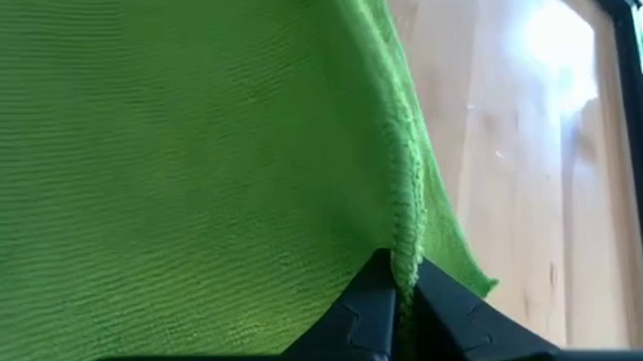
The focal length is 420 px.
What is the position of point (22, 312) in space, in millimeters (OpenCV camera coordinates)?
(-75, 33, 111)

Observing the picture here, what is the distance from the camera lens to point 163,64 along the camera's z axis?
0.484ft

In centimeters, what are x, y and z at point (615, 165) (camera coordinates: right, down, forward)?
(23.1, -1.2, 31.0)

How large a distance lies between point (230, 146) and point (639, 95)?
15.12 inches

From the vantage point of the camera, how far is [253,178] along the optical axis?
14.9cm

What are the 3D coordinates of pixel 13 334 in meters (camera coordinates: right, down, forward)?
(-0.076, 0.038, 0.109)

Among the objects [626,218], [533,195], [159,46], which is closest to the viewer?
[159,46]

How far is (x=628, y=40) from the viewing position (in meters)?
0.387

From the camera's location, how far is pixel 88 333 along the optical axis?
0.115 meters

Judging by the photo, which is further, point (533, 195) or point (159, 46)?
point (533, 195)

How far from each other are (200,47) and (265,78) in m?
0.025

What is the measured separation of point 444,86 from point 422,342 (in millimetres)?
185

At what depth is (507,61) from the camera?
0.910 feet

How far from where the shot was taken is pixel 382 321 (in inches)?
2.58

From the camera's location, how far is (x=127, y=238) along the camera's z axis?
0.127m

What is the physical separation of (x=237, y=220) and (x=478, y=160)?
0.146 metres

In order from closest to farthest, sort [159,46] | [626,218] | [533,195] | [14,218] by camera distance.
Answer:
1. [14,218]
2. [159,46]
3. [533,195]
4. [626,218]

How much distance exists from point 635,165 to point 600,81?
79 mm

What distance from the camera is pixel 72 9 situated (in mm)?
140

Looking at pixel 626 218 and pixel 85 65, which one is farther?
pixel 626 218

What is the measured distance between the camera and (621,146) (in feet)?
1.080

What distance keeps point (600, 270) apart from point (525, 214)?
0.076 m
